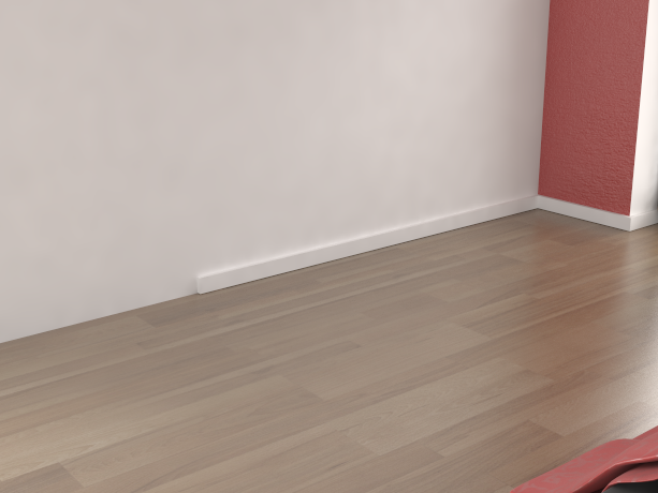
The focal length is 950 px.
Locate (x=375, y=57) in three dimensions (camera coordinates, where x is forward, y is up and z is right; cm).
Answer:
(373, 74, 18)

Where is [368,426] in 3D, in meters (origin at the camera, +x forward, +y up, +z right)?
(2.50, -0.47, 0.10)

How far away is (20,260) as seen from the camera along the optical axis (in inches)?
117

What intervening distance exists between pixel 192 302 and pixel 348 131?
93cm

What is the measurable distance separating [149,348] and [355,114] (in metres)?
1.32

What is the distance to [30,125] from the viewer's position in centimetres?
290

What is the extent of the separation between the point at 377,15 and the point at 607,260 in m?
1.33

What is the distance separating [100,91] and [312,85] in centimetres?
87

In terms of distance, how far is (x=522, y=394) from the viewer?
2.68m

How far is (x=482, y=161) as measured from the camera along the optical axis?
4269 millimetres

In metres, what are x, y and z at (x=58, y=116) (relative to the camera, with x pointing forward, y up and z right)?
(2.95, 0.41, -0.85)

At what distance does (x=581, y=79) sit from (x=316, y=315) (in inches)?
71.9

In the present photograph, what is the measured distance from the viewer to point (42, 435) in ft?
8.00

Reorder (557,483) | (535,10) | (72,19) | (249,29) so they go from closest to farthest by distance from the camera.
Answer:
(557,483) < (72,19) < (249,29) < (535,10)

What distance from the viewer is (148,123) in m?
3.16

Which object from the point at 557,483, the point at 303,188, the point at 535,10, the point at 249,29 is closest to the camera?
the point at 557,483

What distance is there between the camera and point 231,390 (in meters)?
2.69

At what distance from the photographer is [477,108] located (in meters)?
4.17

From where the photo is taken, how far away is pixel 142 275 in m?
3.28

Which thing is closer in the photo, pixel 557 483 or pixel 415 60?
pixel 557 483

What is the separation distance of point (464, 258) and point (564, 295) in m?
0.51

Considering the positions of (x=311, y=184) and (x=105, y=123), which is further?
(x=311, y=184)

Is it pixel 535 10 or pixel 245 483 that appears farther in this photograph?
pixel 535 10
